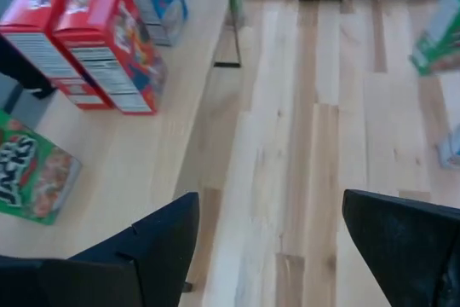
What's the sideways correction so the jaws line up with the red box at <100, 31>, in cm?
Approximately 12.8cm to the left.
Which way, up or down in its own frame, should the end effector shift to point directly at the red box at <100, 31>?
It's up.
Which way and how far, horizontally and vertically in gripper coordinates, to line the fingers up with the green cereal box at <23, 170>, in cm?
You'd move 20.5cm to the left and 3.9cm down.
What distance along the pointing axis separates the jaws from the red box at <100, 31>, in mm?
Still 149mm.
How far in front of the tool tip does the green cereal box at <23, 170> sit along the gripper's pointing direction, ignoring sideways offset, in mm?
Roughly 124mm.
